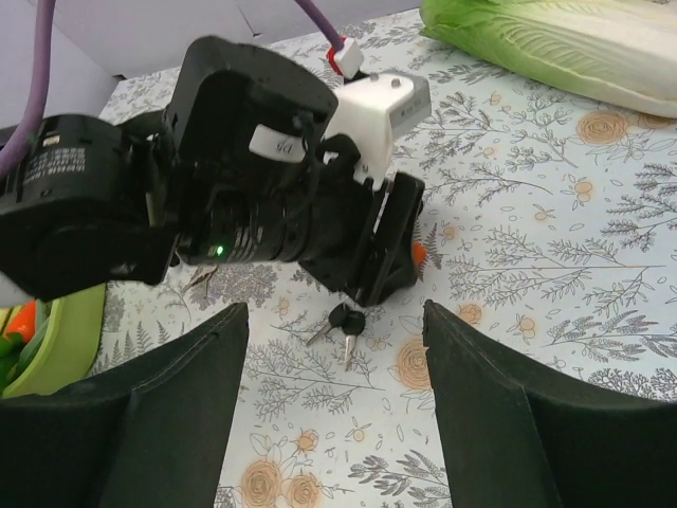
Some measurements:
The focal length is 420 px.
In terms of distance to the camera, which is greater: point [6, 374] or point [185, 74]?
1) point [6, 374] 2) point [185, 74]
1)

Point [128, 312] is how far from the camera?
1) 1.068 m 2) 0.254 m 3) 0.521 m 4) 0.124 m
3)

Quick one: how much further out is point [257, 32] than point [56, 158]?
1) 0.505 m 2) 0.840 m
1)

